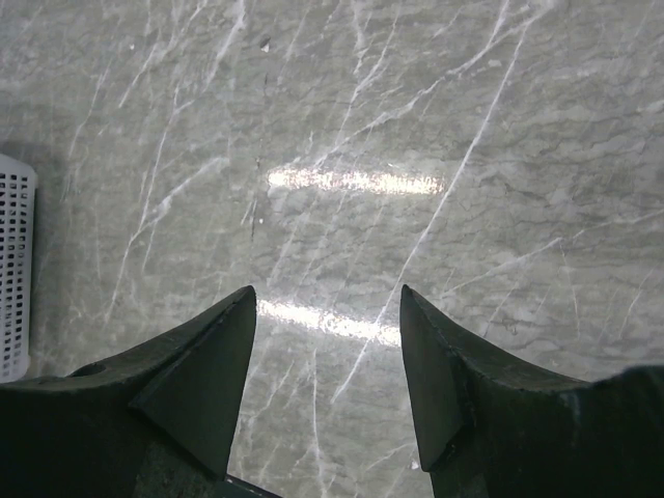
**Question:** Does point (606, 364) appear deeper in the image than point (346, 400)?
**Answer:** No

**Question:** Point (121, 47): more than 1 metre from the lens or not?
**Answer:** No

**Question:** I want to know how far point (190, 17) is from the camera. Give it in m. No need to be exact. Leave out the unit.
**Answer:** 0.41

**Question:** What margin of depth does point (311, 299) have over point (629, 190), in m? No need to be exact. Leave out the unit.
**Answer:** 0.10

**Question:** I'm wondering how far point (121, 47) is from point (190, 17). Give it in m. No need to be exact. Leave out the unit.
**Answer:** 0.10

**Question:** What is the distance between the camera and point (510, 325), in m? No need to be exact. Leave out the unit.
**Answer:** 0.29

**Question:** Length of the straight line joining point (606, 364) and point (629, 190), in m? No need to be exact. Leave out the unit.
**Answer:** 0.12

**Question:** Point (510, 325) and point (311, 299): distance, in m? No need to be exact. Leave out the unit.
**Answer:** 0.16

